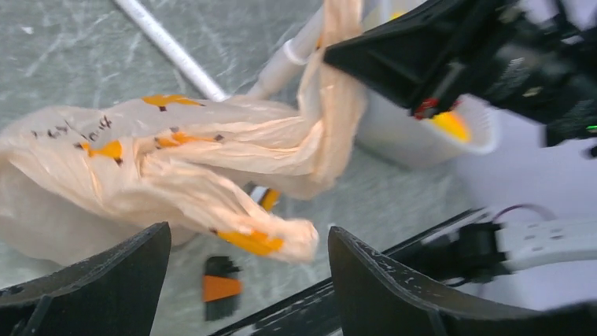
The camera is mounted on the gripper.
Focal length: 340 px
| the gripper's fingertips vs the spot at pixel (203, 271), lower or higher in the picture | higher |
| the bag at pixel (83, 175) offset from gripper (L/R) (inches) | 4.0 left |
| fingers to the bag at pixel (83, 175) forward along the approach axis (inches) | 2.1 |
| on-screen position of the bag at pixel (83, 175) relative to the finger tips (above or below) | above |
